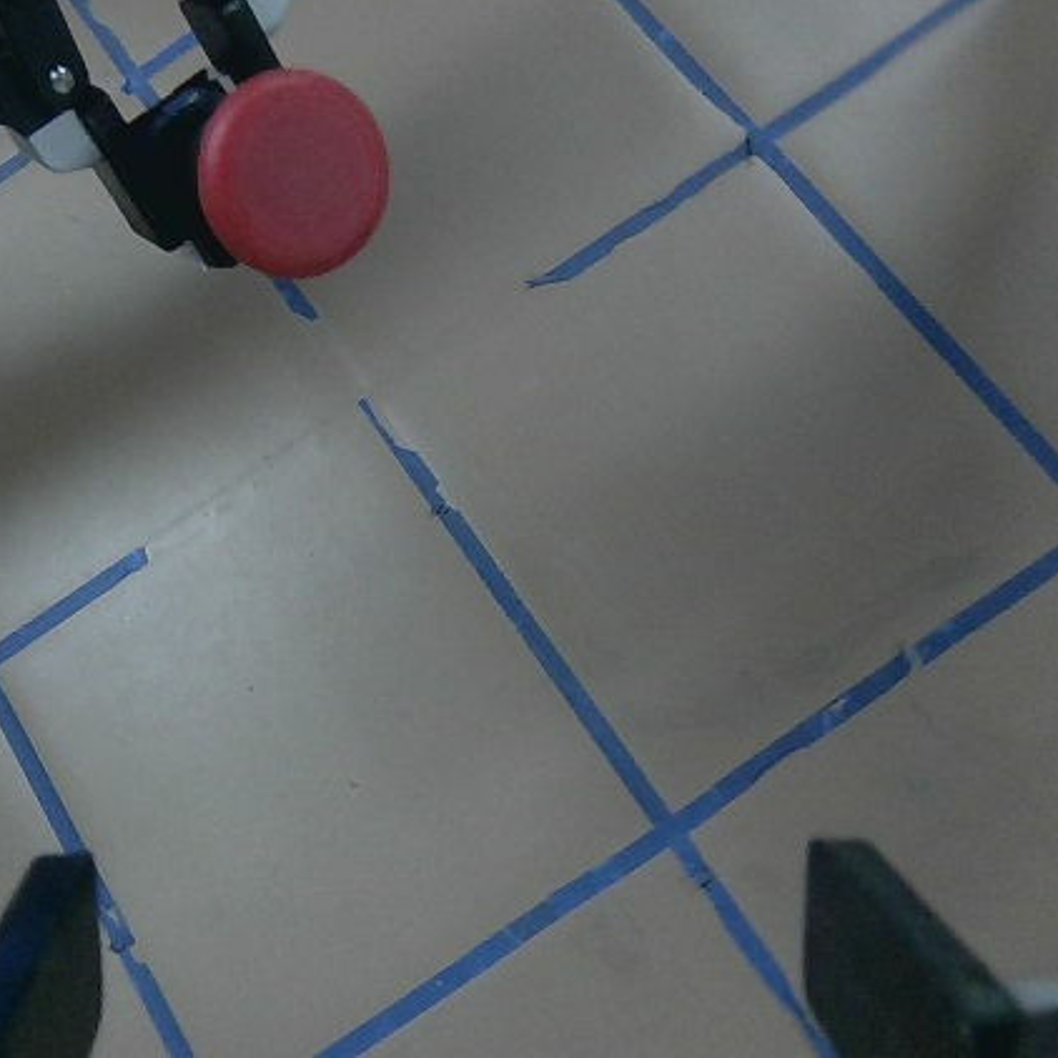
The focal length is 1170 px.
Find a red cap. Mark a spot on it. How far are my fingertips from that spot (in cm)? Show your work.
Where the fingertips would meet: at (444, 876), depth ≈ 16.0 cm
Red cap: at (294, 154), depth ≈ 23.0 cm
Forward = object depth - fingertip depth = 23.0 - 16.0 = 7.0 cm
Right of the fingertips ≈ -2.4 cm
Down from the fingertips ≈ -11.7 cm
Total distance = sqrt(forward^2 + right^2 + down^2) = sqrt(7.0^2 + (-2.4)^2 + (-11.7)^2) = 13.8 cm
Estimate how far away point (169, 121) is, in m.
0.26
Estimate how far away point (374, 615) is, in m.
0.56
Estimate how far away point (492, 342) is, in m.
0.59
